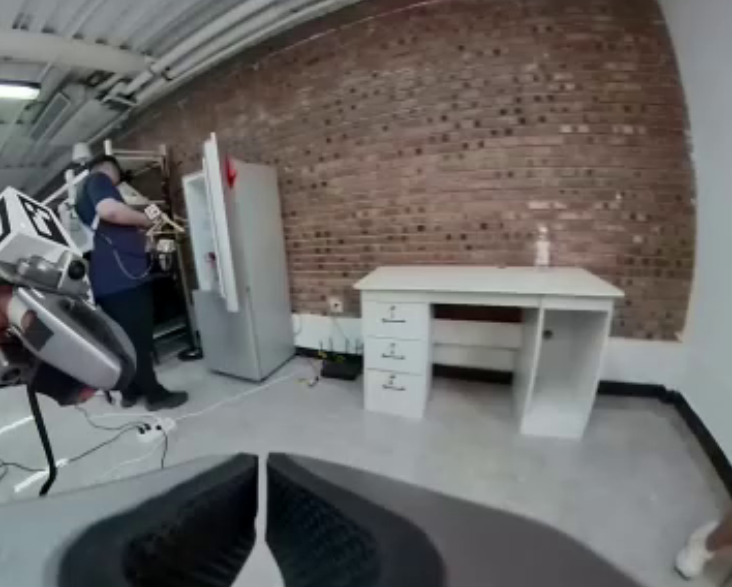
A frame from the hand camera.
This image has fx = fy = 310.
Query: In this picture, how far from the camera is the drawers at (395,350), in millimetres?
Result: 1702 mm
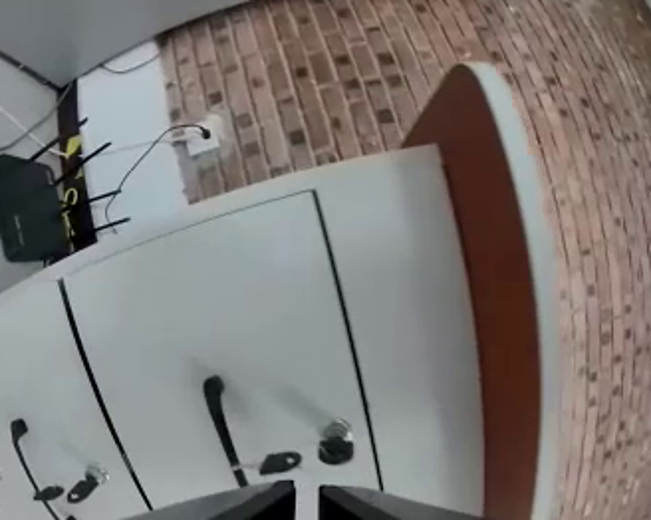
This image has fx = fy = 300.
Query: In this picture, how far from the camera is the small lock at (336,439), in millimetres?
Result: 160 mm
